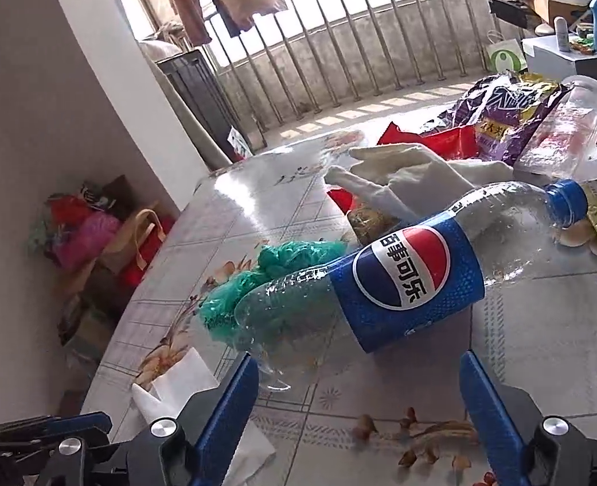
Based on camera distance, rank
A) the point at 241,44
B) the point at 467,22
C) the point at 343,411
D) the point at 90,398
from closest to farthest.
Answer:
the point at 343,411 < the point at 90,398 < the point at 467,22 < the point at 241,44

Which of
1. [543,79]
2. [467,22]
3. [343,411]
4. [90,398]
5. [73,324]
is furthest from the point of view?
[467,22]

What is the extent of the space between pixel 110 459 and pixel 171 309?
0.334 meters

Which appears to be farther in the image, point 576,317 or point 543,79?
point 543,79

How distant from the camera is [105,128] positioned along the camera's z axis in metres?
1.177

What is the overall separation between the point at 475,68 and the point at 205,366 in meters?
2.421

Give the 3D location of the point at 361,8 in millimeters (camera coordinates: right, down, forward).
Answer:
(332, -1523, 1892)

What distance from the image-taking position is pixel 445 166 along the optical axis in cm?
25.5

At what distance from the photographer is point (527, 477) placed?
5.1cm

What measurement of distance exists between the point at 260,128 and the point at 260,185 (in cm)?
227.9

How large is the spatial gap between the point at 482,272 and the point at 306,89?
8.119 ft

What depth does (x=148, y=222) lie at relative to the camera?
4.094 ft

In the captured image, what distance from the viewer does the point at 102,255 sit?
1.177 m

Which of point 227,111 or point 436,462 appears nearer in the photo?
point 436,462

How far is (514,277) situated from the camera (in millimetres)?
212

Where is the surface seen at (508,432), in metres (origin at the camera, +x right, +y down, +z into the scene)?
(0.048, 0.044, 0.063)

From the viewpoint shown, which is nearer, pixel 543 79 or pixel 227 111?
pixel 543 79

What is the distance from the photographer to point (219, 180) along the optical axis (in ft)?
2.102

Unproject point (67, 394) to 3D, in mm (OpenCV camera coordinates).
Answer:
(-986, 579, 1129)

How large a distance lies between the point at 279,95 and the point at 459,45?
1.330 m

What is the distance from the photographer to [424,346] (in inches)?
8.28

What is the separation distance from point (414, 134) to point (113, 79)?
1247 mm

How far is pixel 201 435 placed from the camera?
0.251 feet
